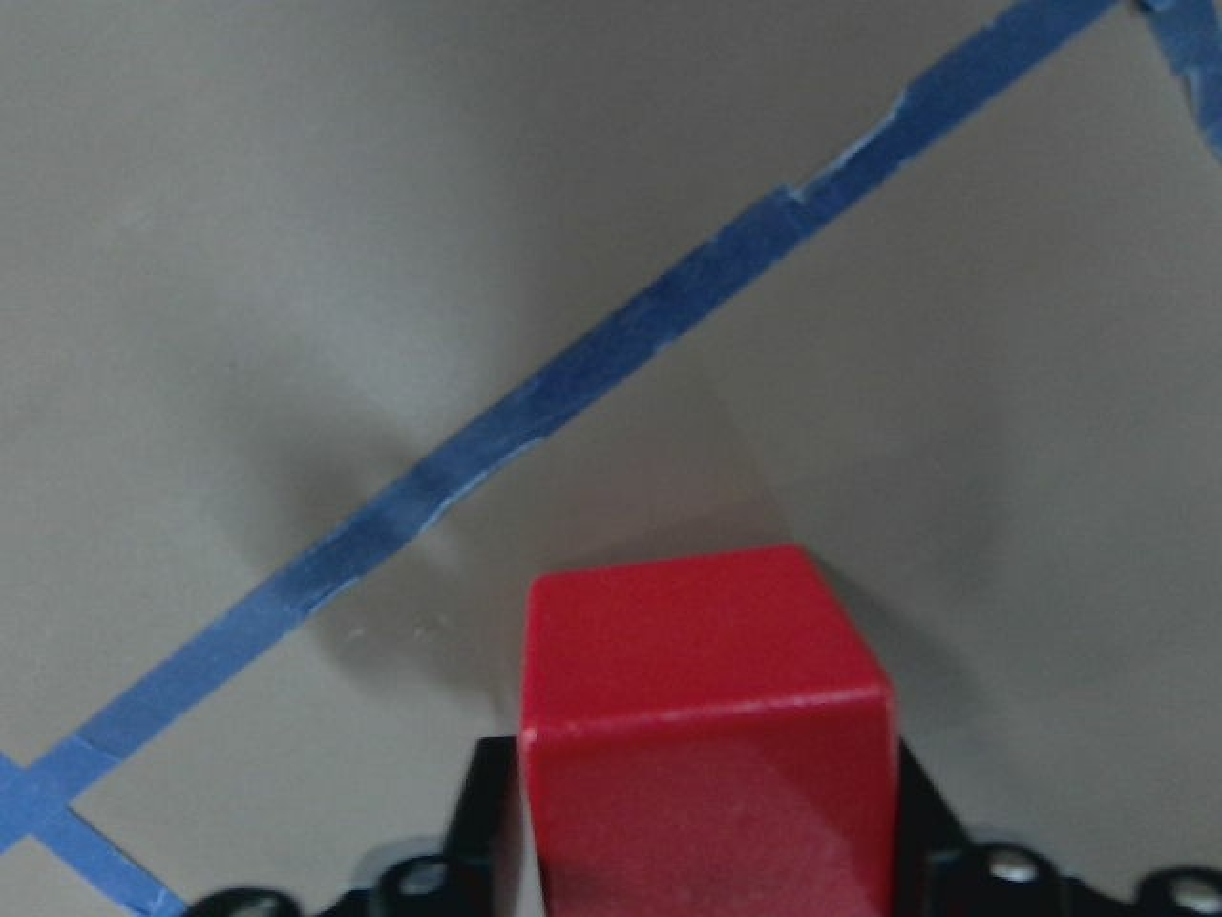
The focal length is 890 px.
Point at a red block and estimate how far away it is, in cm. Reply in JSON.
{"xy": [711, 746], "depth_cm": 11.2}
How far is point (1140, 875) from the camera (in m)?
0.19
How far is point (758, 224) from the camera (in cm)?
14.2
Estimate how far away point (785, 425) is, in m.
0.15
